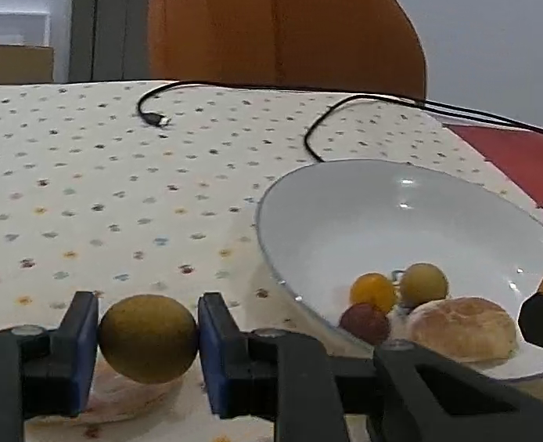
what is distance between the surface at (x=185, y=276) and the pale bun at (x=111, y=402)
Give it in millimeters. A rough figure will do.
112
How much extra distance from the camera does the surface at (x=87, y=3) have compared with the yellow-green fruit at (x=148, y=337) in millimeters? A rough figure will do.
1415
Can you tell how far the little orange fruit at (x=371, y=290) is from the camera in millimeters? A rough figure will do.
296
